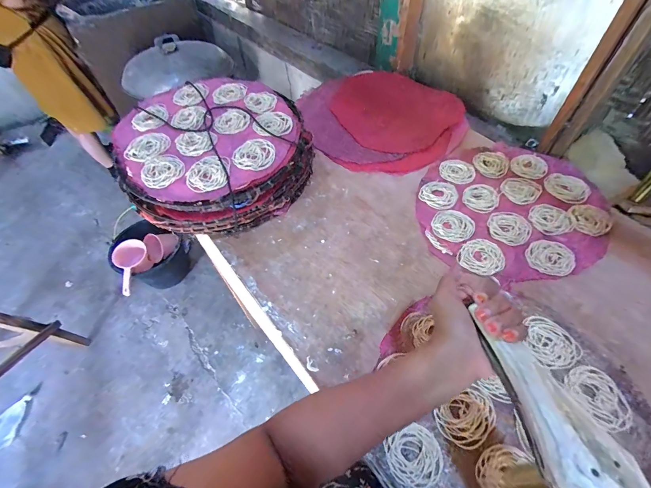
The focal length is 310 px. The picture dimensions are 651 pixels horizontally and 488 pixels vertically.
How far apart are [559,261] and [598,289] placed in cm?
6.8

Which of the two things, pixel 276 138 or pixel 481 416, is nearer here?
pixel 481 416

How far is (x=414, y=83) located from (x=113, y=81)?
1.555 metres

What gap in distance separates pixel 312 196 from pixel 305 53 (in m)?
0.931

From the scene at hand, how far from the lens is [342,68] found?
4.038ft

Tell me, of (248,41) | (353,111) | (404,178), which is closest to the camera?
(404,178)

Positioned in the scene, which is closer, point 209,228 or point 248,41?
point 209,228

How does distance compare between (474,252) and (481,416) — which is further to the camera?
(474,252)

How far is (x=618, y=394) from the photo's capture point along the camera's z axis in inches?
16.39

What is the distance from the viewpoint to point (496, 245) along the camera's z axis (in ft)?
1.800

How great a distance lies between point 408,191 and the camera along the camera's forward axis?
25.26 inches

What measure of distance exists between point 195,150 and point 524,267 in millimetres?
615

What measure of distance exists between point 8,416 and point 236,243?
164.5 centimetres

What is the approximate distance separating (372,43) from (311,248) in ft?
2.891

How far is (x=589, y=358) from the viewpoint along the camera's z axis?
0.441 meters

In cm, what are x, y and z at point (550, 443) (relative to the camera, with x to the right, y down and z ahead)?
(17.4, 15.4, 24.2)

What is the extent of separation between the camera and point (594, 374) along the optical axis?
1.405ft

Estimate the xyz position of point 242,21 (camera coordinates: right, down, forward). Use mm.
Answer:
(-400, -1075, 1506)

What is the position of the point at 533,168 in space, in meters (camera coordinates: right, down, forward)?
(0.441, -0.159, 0.662)

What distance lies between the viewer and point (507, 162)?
2.227ft

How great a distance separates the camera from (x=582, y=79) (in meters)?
0.614

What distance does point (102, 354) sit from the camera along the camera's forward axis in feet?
4.966

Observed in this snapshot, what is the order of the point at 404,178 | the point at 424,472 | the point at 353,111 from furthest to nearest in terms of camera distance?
1. the point at 353,111
2. the point at 404,178
3. the point at 424,472
